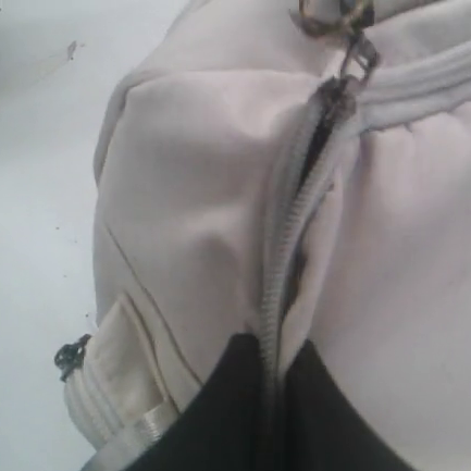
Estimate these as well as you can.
how to center the jaws on the zipper seen at x=295, y=218? left or right, up or down, how much
I need it in centimetres. Tell me briefly.
Translate 0.6 centimeters right and 3.6 centimeters up.
Given the gripper's current pointing direction, how far ahead of the fingertips is the zipper seen at x=295, y=218? I need it in centimetres. Tell me briefly.
Looks like 0.8 centimeters.
